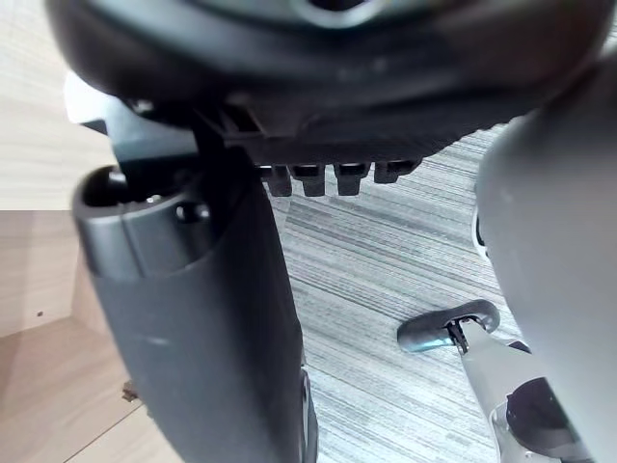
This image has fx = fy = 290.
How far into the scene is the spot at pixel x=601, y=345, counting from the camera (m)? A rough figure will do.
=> Approximately 0.07 metres
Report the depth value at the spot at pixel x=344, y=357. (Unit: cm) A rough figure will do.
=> Approximately 65 centimetres
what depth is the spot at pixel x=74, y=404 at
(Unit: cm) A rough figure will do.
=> Approximately 53 centimetres
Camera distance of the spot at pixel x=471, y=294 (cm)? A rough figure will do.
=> Approximately 57 centimetres
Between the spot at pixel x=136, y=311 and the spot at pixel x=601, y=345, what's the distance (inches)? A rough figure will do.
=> Approximately 4 inches
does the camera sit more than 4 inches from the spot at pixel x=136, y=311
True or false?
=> False
